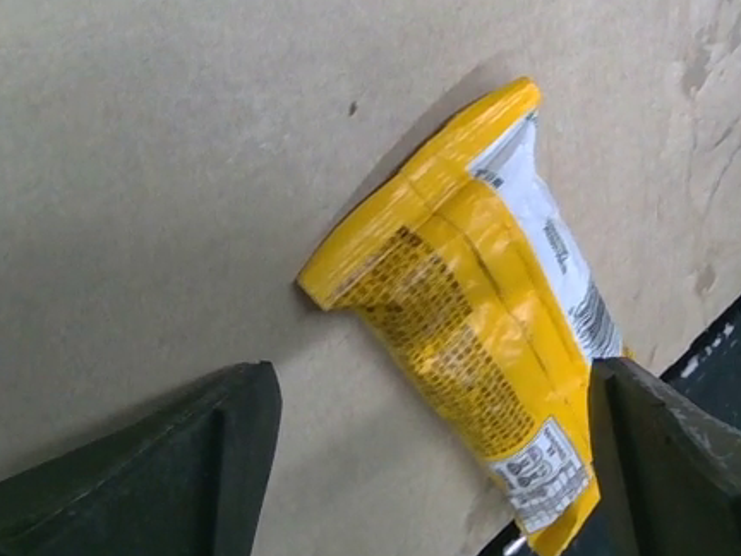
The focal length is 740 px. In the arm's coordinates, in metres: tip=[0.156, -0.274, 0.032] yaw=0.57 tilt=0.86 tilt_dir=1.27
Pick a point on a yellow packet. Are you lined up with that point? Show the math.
Yellow packet: at (448, 259)
Going straight down, the gripper lands at: (391, 349)
Offset right in the picture ≈ 0.011 m
Offset up in the picture ≈ 0.019 m
Picture right, in the arm's axes = (cos(yaw), sin(yaw)) = (cos(0.57), sin(0.57)) = (0.842, 0.540)
Picture up, in the arm's axes = (-sin(yaw), cos(yaw)) = (-0.540, 0.842)
Move = offset right * picture right + offset up * picture up = 0.011 * (0.842, 0.540) + 0.019 * (-0.540, 0.842) = (-0.001, 0.022) m
Target = tip + move = (0.156, -0.274) + (-0.001, 0.022) = (0.155, -0.252) m
Length of the move = sqrt((-0.001)^2 + 0.022^2) = 0.022 m
Lined up (within 0.02 m)? 0.022 >= 0.02, so no
